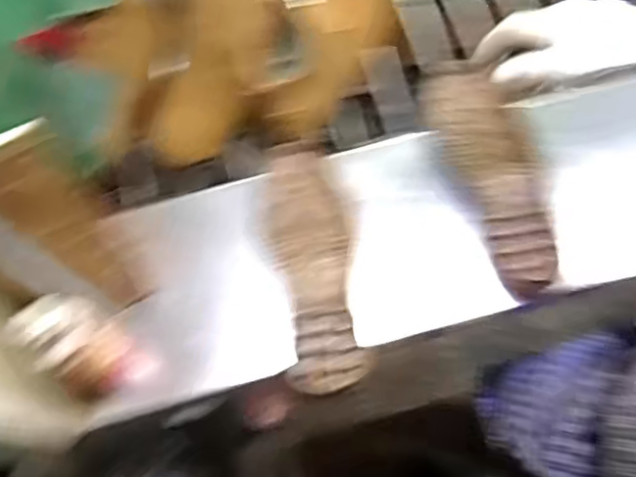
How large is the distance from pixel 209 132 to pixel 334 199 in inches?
7.84

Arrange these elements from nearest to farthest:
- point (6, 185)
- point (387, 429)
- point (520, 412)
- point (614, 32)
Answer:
point (6, 185)
point (614, 32)
point (520, 412)
point (387, 429)

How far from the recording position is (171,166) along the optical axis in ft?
2.725

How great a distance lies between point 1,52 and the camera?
0.719m

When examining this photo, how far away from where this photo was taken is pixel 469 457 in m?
1.348

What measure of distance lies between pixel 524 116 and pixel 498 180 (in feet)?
0.326

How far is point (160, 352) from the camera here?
73.4 centimetres

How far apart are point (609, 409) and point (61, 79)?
66.0 cm

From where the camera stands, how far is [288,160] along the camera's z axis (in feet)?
2.690

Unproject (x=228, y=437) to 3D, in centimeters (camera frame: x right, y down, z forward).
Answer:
(-19.1, 42.4, 143.5)

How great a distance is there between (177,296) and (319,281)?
17.9cm

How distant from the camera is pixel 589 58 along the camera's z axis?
22.75 inches

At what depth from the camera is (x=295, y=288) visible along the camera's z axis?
0.751 metres

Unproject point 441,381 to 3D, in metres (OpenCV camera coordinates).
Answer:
(0.258, 0.299, 1.414)

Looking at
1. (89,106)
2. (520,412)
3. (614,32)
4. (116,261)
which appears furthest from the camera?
(89,106)

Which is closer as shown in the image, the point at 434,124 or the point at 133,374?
the point at 133,374

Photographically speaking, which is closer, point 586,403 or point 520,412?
point 586,403

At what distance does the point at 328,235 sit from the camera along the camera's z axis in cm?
77.2

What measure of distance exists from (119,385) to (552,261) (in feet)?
1.597

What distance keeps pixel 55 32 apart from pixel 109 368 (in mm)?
378

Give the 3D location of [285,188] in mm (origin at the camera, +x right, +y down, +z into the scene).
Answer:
(-39, -60, 804)

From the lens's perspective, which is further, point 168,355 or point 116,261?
point 168,355

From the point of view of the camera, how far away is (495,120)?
818 millimetres
